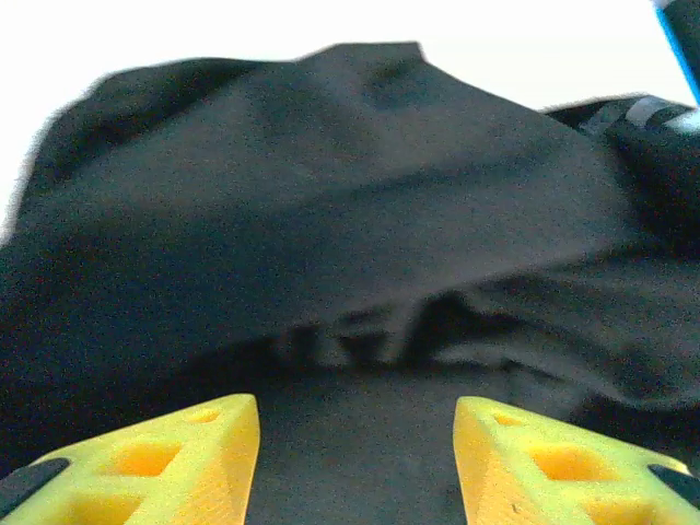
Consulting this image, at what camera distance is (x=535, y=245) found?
5.64 inches

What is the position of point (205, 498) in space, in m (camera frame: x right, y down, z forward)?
(-0.022, 0.036, 0.065)

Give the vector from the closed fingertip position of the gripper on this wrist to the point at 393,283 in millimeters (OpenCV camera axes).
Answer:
(13, -27, 48)

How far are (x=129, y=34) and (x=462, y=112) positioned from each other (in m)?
0.202

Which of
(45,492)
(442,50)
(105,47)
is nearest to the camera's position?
(45,492)

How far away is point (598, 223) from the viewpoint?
15.0cm

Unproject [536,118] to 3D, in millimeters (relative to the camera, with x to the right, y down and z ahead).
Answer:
(71, -54, 161)

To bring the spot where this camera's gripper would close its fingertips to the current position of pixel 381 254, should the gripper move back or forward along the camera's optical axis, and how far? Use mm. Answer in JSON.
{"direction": "forward", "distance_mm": 51}

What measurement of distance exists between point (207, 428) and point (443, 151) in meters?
0.122

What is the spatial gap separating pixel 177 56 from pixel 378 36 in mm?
161

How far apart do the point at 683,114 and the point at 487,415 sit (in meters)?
0.171

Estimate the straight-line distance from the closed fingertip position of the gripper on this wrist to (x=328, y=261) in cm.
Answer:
6.3

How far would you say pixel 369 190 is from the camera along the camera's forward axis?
152 mm

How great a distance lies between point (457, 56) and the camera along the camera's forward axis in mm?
373

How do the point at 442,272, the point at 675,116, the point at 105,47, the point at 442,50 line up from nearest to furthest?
the point at 442,272 → the point at 675,116 → the point at 105,47 → the point at 442,50

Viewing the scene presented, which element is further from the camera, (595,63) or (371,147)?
(595,63)

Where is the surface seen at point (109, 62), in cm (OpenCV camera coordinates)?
(-13.2, -10.9, 23.1)

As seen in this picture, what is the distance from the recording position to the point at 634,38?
559mm

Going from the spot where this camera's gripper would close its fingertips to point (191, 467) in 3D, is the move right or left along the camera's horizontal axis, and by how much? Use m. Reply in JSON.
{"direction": "left", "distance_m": 0.025}

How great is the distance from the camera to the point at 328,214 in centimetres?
15.0

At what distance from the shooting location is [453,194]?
0.489ft

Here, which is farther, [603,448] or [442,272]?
[442,272]

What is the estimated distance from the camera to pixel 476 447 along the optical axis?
0.079 metres

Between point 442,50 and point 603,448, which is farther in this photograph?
point 442,50

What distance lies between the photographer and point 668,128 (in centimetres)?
16.6

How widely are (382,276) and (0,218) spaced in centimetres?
17.4
